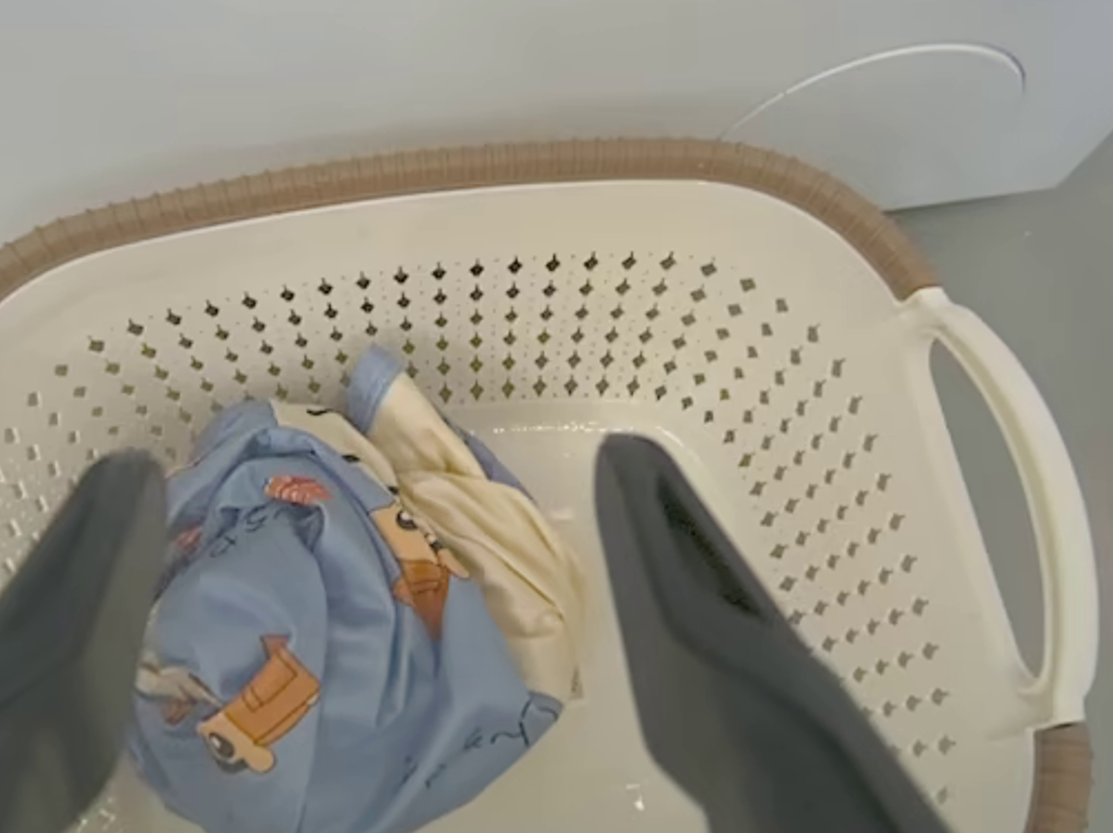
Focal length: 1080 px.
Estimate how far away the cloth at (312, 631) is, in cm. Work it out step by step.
True size ~ 10.3 cm
Endpoints: (139, 768), (429, 540)
Size in the image = sqrt((429 - 139)**2 + (768 - 540)**2) = 369 px
Depth = focal length * true size / size in the image = 1080 * 10.3 / 369 = 30.1 cm
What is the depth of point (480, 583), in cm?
32.0
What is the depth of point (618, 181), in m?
0.31
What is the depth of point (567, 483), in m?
0.39
